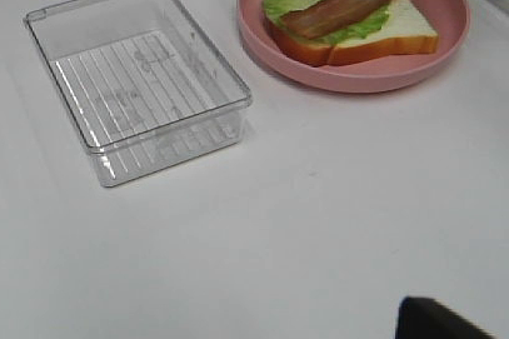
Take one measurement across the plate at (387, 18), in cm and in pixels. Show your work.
Actual span ≈ 20.5 cm
Opposite edges: (238, 18), (469, 18)
Apparent span = 469 − 238 = 231 px
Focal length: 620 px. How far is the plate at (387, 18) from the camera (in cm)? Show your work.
Depth = focal length × actual span ÷ apparent span = 620 × 20.5 ÷ 231 = 55.0 cm
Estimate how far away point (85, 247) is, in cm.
44.1
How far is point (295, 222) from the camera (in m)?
0.45
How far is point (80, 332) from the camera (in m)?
0.40
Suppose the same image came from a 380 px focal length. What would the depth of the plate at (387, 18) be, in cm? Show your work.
Depth = focal length × actual span ÷ apparent span = 380 × 20.5 ÷ 231 = 33.7 cm
